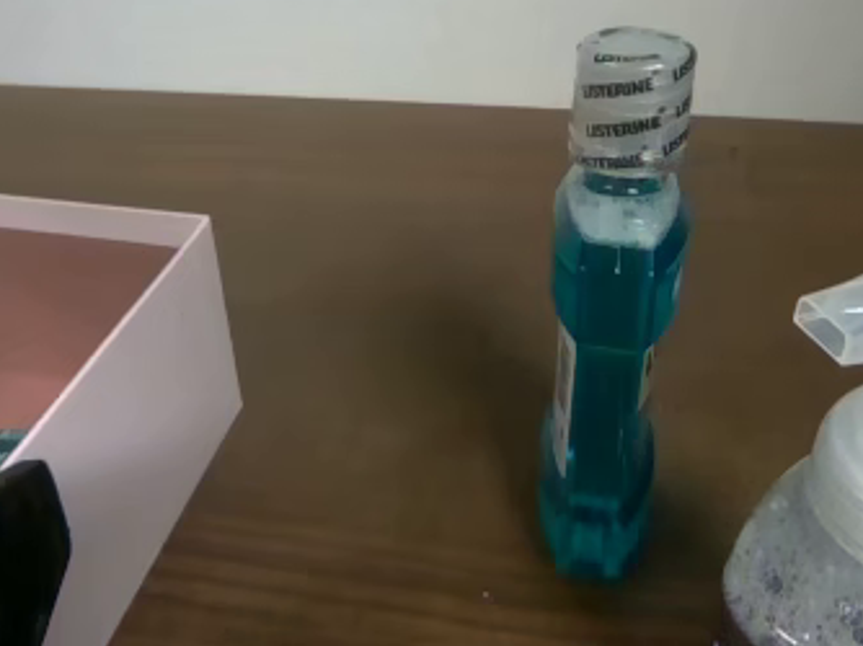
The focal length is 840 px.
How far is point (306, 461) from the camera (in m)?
0.325
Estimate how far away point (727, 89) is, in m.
0.599
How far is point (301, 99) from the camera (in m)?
0.642
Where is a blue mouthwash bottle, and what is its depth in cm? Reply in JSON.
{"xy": [618, 205], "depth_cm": 21.6}
